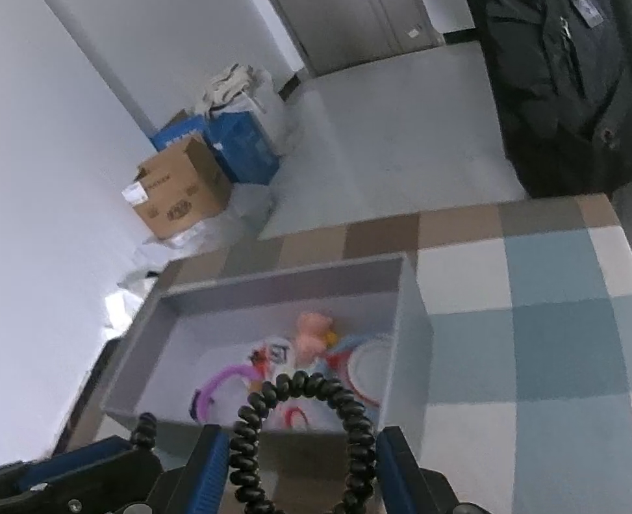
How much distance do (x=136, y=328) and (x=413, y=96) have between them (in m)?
1.595

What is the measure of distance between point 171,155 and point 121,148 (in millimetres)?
236

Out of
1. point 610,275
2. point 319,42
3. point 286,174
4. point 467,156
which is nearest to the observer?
point 610,275

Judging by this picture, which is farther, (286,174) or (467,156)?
(286,174)

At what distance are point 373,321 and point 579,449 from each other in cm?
13.9

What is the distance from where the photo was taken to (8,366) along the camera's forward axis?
0.790 meters

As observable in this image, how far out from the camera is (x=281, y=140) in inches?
63.34

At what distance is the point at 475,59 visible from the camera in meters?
1.751

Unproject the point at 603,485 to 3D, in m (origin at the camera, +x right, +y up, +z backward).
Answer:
(0.132, -0.094, -0.123)

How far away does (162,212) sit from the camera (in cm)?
117.8

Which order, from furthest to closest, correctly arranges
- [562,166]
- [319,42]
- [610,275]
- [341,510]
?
[319,42] → [562,166] → [610,275] → [341,510]

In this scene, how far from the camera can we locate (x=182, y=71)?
1.540 metres

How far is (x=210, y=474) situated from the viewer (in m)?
0.087

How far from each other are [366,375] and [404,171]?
108.8 centimetres

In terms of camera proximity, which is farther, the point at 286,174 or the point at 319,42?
the point at 319,42

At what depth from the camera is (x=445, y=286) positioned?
0.831ft

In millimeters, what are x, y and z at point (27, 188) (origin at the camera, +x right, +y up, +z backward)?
(-796, 233, -906)

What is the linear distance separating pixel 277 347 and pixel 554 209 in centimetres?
22.7

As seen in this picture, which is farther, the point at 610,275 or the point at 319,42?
the point at 319,42

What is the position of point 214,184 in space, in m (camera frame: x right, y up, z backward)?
(-0.302, 0.225, -1.179)

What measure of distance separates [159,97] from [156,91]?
32 mm

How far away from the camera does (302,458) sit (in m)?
0.169

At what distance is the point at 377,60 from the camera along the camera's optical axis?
90.14 inches
